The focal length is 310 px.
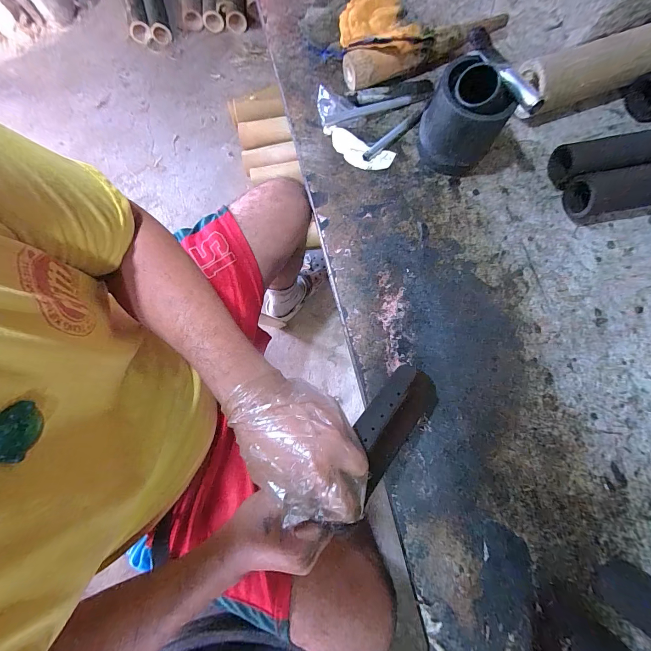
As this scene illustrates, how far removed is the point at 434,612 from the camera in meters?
0.374

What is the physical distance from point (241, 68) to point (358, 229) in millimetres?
1114

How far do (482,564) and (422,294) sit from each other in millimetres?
353

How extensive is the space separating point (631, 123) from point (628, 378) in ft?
1.320

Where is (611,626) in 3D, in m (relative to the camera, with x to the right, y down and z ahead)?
(0.335, 0.353, 0.360)

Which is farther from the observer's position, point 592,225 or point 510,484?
point 592,225

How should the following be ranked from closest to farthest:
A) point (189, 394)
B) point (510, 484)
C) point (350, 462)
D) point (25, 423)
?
1. point (25, 423)
2. point (350, 462)
3. point (189, 394)
4. point (510, 484)

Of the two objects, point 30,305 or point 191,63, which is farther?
point 191,63

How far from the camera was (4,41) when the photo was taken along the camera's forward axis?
117.3cm

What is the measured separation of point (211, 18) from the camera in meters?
1.131

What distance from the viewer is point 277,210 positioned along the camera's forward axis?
502 millimetres

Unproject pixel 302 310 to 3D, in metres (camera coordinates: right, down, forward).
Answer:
(-0.075, -0.048, 0.991)

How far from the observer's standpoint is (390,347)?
0.434 metres

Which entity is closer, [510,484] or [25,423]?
[25,423]

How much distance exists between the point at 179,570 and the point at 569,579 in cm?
45.1

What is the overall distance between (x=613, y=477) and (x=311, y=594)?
40.7 centimetres

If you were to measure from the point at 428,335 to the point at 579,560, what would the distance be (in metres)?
0.327

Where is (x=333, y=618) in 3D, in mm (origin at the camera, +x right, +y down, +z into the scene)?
(9, 327, 344)

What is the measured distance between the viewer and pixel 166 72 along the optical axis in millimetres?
1145

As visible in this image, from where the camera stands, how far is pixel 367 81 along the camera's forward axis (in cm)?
49.4

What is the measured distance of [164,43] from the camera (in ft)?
3.753

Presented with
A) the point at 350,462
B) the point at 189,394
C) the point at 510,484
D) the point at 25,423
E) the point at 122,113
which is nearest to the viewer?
the point at 25,423

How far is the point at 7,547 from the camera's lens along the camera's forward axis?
0.162 meters
